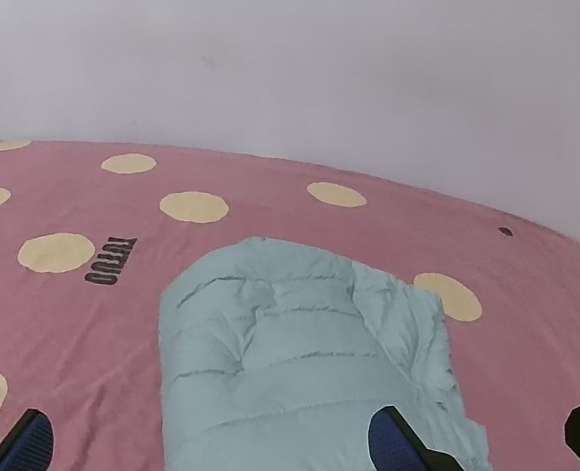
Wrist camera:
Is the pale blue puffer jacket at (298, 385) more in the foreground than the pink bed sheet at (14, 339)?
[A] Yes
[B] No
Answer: A
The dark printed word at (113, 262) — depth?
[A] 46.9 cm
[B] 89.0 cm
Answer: A
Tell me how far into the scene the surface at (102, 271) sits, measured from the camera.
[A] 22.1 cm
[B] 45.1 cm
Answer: B
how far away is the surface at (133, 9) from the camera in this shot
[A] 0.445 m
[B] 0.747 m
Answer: B
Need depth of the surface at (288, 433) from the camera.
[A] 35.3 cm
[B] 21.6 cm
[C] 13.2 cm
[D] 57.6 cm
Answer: B
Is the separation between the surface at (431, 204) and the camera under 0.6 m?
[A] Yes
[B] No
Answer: B
